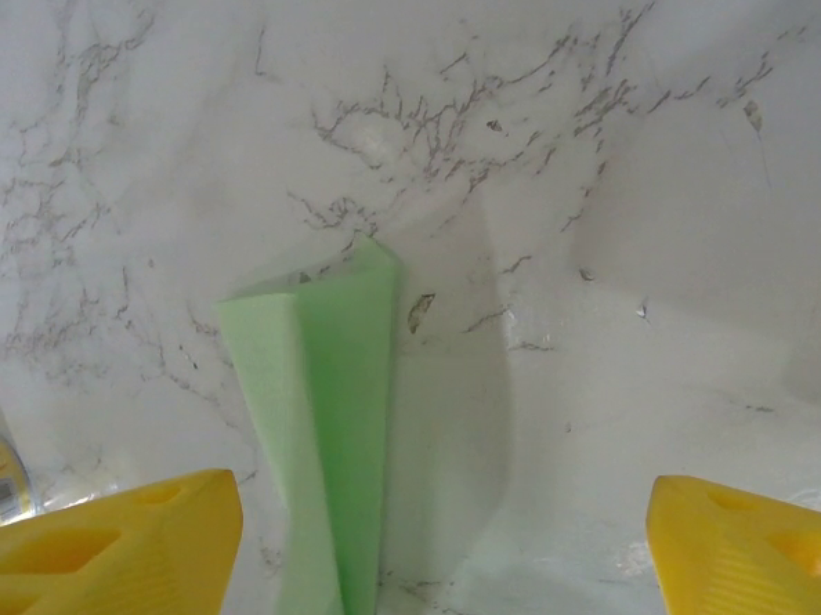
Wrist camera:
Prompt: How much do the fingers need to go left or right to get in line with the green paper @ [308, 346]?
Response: Just about 4.5 centimeters to the left.

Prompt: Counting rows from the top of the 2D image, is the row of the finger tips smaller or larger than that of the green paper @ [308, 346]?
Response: The row number is larger for the finger tips.

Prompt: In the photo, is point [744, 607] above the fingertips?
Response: No.

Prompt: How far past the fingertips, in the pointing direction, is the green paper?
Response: Approximately 8.3 centimeters.

